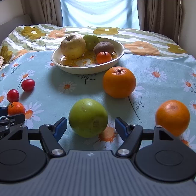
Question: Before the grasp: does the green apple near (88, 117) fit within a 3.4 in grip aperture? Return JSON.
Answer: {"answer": true}

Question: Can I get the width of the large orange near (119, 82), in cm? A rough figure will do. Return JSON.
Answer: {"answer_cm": 6}

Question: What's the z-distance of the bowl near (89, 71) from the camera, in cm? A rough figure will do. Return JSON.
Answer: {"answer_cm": 23}

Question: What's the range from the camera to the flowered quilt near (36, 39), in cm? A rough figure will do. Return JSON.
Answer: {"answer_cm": 105}

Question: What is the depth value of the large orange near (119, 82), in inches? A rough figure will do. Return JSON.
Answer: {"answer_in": 7}

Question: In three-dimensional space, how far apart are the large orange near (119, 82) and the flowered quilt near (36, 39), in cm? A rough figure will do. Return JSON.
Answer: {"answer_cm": 123}

